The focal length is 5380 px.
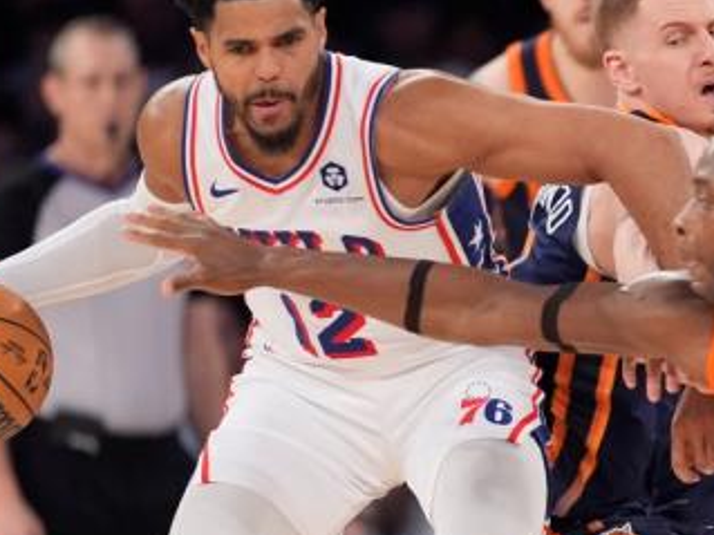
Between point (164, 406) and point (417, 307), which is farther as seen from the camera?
point (164, 406)

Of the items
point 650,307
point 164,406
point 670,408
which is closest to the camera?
point 650,307

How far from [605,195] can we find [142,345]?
11.5ft

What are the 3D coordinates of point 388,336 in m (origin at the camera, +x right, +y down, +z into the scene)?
(0.07, 0.15, 11.50)

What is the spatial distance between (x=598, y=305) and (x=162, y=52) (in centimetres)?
1326

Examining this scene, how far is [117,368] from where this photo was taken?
15362mm

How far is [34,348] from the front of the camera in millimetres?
11593

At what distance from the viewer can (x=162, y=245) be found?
1083 centimetres

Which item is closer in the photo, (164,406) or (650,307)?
(650,307)

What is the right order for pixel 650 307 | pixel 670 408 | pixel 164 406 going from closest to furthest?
pixel 650 307 < pixel 670 408 < pixel 164 406

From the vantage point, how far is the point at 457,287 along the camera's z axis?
11.0 m

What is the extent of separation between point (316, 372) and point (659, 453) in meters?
1.51

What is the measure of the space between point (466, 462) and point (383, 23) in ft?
42.6

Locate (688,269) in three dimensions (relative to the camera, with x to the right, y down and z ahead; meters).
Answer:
(0.65, 0.00, 10.57)

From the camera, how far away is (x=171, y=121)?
1169 cm

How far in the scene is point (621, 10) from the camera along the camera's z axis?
42.1 ft

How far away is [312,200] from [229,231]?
45 cm

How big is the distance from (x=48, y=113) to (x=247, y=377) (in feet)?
38.1

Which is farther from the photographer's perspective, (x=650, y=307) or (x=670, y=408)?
(x=670, y=408)

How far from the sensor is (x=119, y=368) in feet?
50.4

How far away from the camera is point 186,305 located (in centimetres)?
1610

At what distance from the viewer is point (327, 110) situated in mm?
11385

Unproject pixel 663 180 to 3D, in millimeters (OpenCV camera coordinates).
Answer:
(634, -181, 11127)
